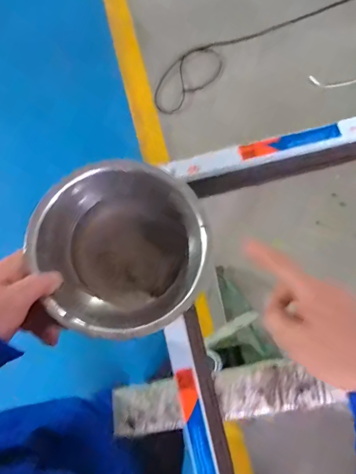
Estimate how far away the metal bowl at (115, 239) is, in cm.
43.4
